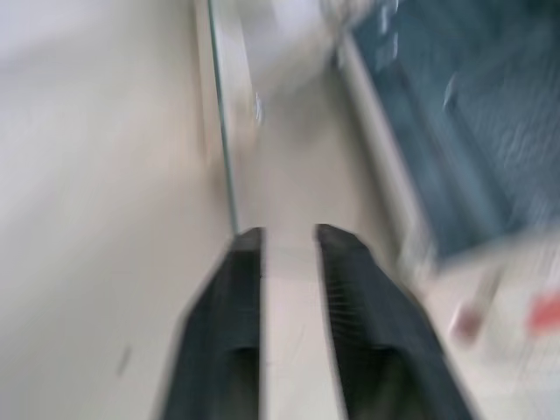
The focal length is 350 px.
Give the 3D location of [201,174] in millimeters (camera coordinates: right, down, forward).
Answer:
(-41, -20, 196)

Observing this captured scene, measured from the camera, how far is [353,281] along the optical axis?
6.9 centimetres

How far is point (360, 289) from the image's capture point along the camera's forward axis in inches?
2.62

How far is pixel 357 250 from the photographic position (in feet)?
0.256

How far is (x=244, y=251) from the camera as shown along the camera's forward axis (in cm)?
8.2

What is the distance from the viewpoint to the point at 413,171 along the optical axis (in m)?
0.237

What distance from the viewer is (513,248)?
0.603 ft

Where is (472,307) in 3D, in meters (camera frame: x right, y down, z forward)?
(0.110, 0.054, 0.190)

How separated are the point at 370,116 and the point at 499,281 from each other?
0.462ft

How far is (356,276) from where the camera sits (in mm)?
70

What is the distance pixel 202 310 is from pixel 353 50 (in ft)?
0.884

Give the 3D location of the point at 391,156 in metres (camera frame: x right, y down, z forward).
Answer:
(0.083, -0.038, 0.245)

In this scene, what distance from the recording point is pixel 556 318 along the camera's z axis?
155mm

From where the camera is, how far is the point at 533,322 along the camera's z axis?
0.532ft
